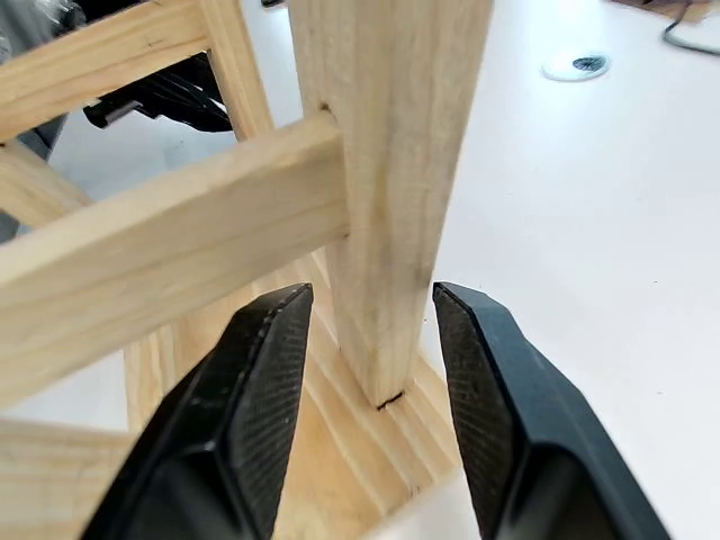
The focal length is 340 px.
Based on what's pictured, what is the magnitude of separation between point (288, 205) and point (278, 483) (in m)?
0.061

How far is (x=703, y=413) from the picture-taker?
0.141 m

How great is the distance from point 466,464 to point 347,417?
0.094 metres

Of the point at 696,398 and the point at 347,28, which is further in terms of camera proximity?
the point at 696,398

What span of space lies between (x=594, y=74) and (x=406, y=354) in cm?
32.2

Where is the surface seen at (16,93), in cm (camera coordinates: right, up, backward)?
(-16.3, 8.5, -15.3)

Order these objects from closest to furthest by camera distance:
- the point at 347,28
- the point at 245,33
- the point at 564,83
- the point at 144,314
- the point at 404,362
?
the point at 347,28 < the point at 144,314 < the point at 404,362 < the point at 245,33 < the point at 564,83

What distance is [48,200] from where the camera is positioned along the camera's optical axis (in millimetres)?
172

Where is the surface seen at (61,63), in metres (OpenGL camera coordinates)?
(-0.147, 0.102, -0.159)

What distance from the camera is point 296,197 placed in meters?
0.079

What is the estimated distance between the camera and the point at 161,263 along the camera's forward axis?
0.245 ft

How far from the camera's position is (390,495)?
140mm

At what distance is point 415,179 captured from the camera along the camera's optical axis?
0.245ft

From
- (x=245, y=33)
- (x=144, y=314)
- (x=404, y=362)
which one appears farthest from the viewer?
(x=245, y=33)

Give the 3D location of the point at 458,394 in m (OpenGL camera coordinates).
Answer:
(0.021, -0.027, -0.080)

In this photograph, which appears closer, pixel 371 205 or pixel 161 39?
pixel 371 205

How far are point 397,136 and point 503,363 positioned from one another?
0.157ft

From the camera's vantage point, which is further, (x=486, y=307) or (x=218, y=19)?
(x=218, y=19)

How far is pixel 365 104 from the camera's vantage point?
0.066 meters

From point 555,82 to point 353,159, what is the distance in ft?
1.057

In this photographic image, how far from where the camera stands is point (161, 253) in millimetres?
73

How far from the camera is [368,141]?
0.229 feet
